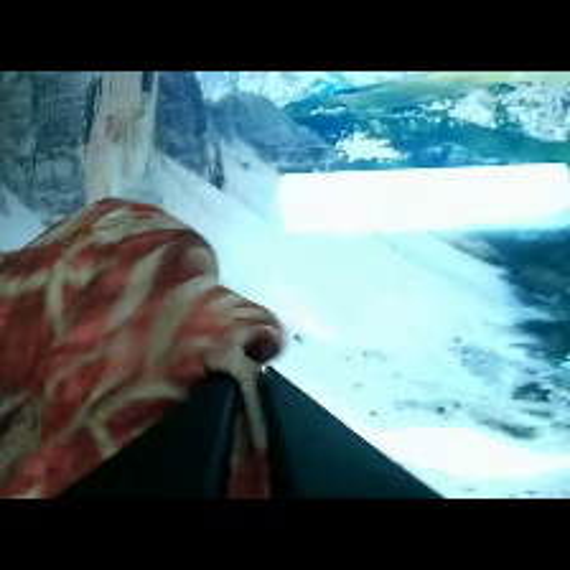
Operator: What's the depth to the surface at (x=390, y=103)? Measure in centimetres. Just the number.
Robot: 44.8
Operator: Find the distance between the surface at (x=260, y=204) and the camera. Measure in centimetres. Just the number.
Robot: 45.3
Operator: Estimate how far from the lens the surface at (x=423, y=365) is. Measure in centimetres. Just the number.
Robot: 41.7
Operator: How far does the surface at (x=281, y=87) lie from the point of view of this shot? Measure in centimetres. Just the number.
Robot: 45.7
Operator: Does the surface at (x=479, y=159) fall at a range of less than 100 cm from the camera?
Robot: Yes
